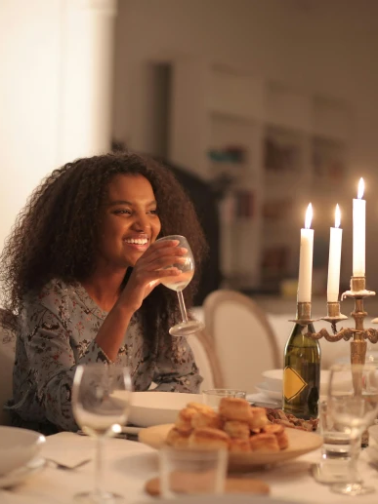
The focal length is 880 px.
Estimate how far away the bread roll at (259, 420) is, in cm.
130.5
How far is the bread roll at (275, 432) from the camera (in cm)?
130.6
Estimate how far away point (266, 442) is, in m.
1.27
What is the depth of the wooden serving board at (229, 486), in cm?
114.5
